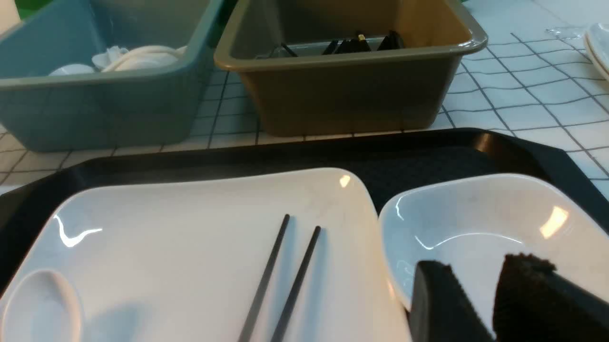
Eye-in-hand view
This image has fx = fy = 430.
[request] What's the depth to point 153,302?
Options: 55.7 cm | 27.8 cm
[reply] 27.8 cm
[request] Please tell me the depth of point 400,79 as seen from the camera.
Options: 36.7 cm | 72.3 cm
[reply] 36.7 cm
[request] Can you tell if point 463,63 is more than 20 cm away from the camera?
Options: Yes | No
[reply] Yes
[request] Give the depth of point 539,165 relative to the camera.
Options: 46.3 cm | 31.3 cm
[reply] 31.3 cm
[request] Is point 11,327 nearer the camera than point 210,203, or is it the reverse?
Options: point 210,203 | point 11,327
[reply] point 11,327
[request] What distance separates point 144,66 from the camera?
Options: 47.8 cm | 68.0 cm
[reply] 47.8 cm
